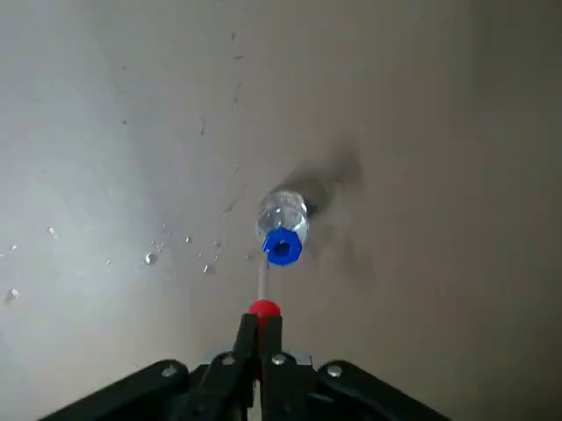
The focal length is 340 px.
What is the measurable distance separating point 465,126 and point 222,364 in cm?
38.1

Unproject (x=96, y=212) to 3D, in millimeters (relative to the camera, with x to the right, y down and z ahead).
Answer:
(-223, 1, 406)

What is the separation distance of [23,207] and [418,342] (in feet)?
1.794

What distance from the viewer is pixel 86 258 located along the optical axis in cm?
42.7

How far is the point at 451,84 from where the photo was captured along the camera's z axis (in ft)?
1.189

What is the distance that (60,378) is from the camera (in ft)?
1.624

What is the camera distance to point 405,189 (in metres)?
0.403

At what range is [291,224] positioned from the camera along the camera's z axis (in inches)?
12.76

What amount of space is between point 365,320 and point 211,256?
0.752 feet

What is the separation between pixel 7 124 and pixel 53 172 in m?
0.065

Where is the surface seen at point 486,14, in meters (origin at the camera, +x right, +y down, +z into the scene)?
(0.205, -0.199, 0.339)

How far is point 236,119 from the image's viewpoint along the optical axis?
1.218 feet

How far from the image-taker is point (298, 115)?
1.217 feet

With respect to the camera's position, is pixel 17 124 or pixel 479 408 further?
pixel 479 408

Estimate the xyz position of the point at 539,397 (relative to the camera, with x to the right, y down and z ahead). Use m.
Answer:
(0.402, 0.291, 0.529)

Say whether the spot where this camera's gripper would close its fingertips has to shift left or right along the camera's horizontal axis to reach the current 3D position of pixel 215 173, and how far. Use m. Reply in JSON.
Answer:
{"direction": "left", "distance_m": 0.068}

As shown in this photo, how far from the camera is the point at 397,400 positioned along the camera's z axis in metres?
0.088

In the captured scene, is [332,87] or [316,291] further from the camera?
[316,291]

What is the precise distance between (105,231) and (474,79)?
0.457 meters

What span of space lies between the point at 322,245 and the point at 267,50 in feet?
0.761

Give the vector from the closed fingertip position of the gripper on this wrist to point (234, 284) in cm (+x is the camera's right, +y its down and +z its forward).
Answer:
(-5.3, 4.0, 28.9)

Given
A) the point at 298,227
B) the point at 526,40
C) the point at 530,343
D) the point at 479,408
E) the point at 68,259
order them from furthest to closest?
1. the point at 479,408
2. the point at 530,343
3. the point at 68,259
4. the point at 526,40
5. the point at 298,227

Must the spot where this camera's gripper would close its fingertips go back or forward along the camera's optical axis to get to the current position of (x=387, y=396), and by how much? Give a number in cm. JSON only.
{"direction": "back", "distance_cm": 6.6}

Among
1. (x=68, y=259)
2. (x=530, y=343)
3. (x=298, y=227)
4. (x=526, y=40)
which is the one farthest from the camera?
(x=530, y=343)

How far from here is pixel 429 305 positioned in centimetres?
46.3

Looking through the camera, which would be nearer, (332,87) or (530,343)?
(332,87)

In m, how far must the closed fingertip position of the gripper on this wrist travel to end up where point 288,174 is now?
0.258
